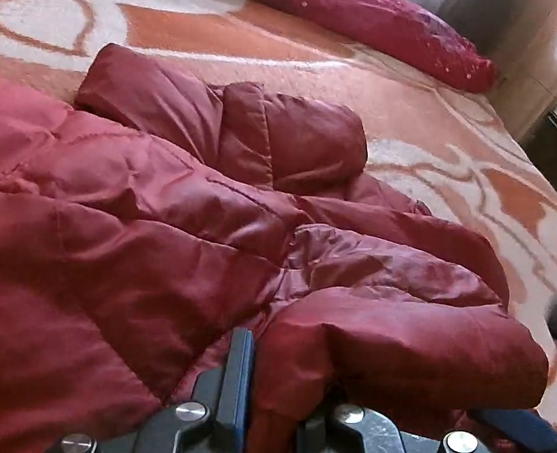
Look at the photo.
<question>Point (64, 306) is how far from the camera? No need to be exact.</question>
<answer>4 inches</answer>
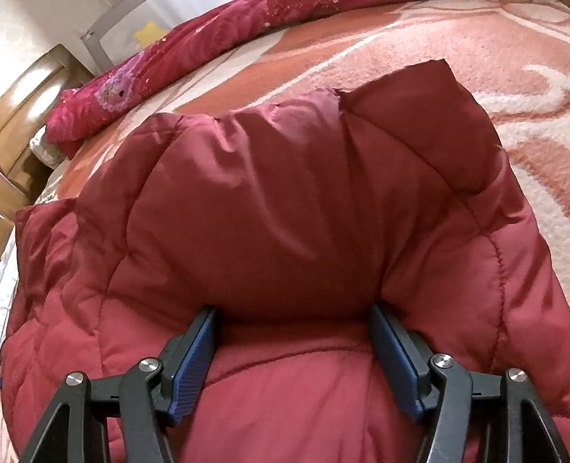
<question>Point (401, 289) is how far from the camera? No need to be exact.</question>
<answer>4 inches</answer>
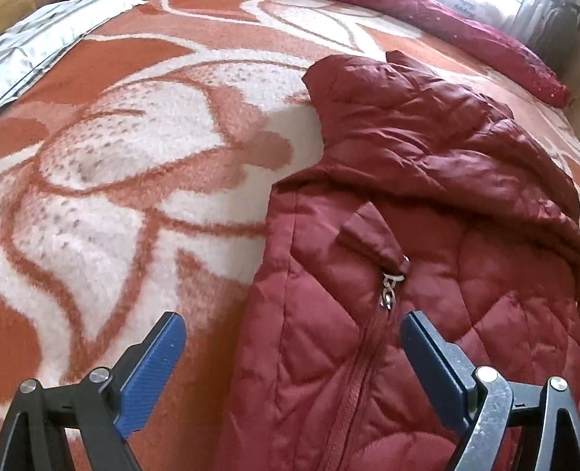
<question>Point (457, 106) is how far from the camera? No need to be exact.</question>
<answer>10 inches</answer>
